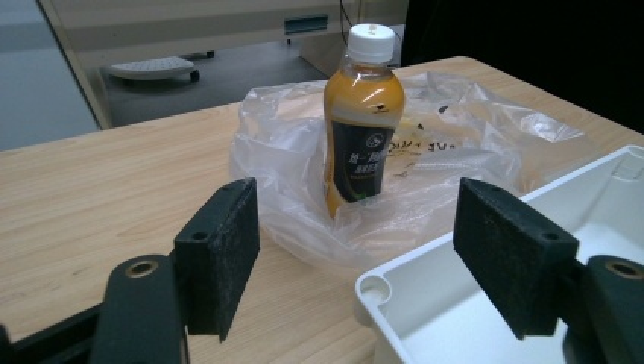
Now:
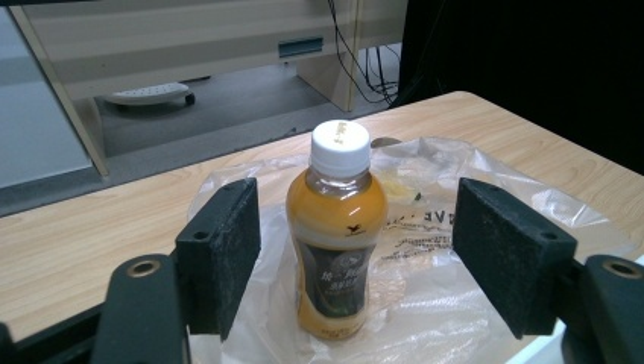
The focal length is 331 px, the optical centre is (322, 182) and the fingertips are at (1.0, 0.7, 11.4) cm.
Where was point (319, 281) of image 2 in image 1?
[347, 164]
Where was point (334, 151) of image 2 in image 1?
[368, 39]
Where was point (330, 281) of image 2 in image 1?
[356, 163]
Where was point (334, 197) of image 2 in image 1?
[365, 81]
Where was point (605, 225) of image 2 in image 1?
[582, 138]
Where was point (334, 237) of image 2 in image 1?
[364, 113]
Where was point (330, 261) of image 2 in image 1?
[358, 140]
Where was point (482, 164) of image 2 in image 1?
[480, 95]
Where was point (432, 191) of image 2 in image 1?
[434, 123]
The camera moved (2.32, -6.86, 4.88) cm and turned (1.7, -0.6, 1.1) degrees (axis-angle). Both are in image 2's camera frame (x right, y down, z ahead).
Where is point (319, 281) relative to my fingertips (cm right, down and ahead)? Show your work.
Same point in image 1: (347, 164)
Lens distortion: small
Without the rotation = (347, 164) rotated by (-1.7, 0.6, -1.1) degrees = (350, 173)
Shift in y = 173 - 281 = -108 px
Pixels from centre = 173 - 182 = -9 px
Depth = (focal length × move down - pixels from centre × move ahead) / shift = (331 × (-6.86) - (-9) × 4.88) / (-108) = (-2270.66 - (-43.92)) / (-108) = -2226.74 / (-108) = 20.6 cm
Right of the camera = (x - centre x) × depth / focal length = (319 - 322) × 20.6 / 331 = -0.2 cm
Down from the camera = (y - centre y) × depth / focal length = (281 - 182) × 20.6 / 331 = 6.2 cm
From the fingertips = (right, down, depth) - fingertips = (-0.2, 6.2, 20.6) - (1.0, 0.7, 11.4) = (-1.2, 5.5, 9.2) cm
Would the fingertips close on that exact spot? no
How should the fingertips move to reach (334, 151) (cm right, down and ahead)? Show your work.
Same point in image 1: (368, 39)
Lens distortion: small
Without the rotation = (368, 39) rotated by (-1.7, 0.6, -1.1) degrees = (368, 49)
Shift in y = 49 - 151 = -102 px
Pixels from centre = 49 - 182 = -133 px
Depth = (focal length × move down - pixels from centre × move ahead) / shift = (331 × (-6.86) - (-133) × 4.88) / (-102) = (-2270.66 - (-649.04)) / (-102) = -1621.62 / (-102) = 15.9 cm
Right of the camera = (x - centre x) × depth / focal length = (334 - 322) × 15.9 / 331 = 0.6 cm
Down from the camera = (y - centre y) × depth / focal length = (151 - 182) × 15.9 / 331 = -1.5 cm
From the fingertips = (right, down, depth) - fingertips = (0.6, -1.5, 15.9) - (1.0, 0.7, 11.4) = (-0.4, -2.2, 4.5) cm
Would the fingertips close on that exact spot? no
